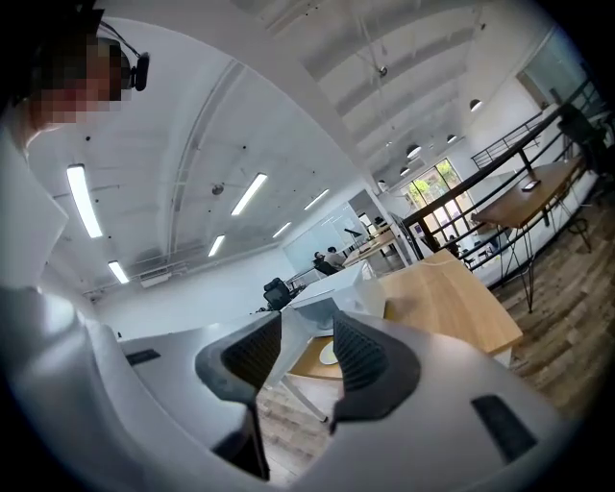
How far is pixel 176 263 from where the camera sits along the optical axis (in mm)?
3624

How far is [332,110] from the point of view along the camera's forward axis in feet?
3.215

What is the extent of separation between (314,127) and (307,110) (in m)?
2.484

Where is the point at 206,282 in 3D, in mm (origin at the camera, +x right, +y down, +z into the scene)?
(-3726, 1440, 4551)

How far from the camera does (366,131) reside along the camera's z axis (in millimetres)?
3368

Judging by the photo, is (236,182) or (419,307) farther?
(236,182)

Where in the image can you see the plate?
(330,354)

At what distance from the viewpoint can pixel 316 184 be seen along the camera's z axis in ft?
17.695

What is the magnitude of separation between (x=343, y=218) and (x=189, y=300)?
6420 millimetres

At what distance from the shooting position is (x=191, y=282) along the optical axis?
4222mm

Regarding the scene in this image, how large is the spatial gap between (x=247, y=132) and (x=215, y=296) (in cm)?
516.2

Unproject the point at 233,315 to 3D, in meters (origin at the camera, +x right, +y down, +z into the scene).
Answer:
(-2.762, 2.646, 4.647)

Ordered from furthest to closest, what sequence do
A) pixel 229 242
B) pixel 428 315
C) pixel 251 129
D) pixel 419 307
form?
pixel 229 242 → pixel 251 129 → pixel 419 307 → pixel 428 315

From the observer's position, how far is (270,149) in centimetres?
285.3

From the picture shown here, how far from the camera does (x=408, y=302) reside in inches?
22.49

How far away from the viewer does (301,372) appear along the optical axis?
52.0cm

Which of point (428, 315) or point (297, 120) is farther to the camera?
point (297, 120)

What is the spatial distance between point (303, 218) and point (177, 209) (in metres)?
4.693
